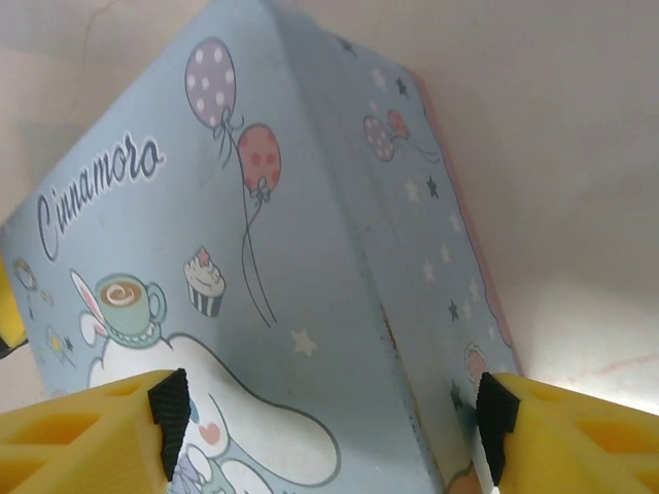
(1) Is it the spot at (112, 276) or the spot at (70, 363) that's farther from the camera?
(a) the spot at (112, 276) (b) the spot at (70, 363)
Solution: (b) the spot at (70, 363)
(2) What depth would a depth sensor at the camera report for the spot at (591, 126)?
(a) 0.167 m (b) 0.071 m (c) 0.109 m
Solution: (c) 0.109 m
(3) what is distance of the spot at (600, 401) to the camera
(a) 0.038 m (b) 0.147 m (c) 0.290 m (d) 0.075 m
Solution: (d) 0.075 m
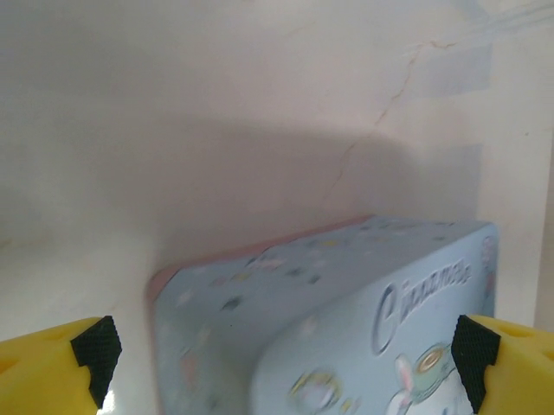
(4) Is it the spot at (501, 337) or the spot at (501, 120) that's farther from the camera?
(a) the spot at (501, 120) (b) the spot at (501, 337)
Solution: (a) the spot at (501, 120)
(5) What depth would a depth sensor at the camera report for the spot at (104, 333)?
(a) 0.089 m (b) 0.045 m
Solution: (a) 0.089 m
(6) what is distance of the spot at (36, 383) to the camera
(a) 0.145 m (b) 0.098 m (c) 0.215 m (d) 0.066 m
Solution: (d) 0.066 m
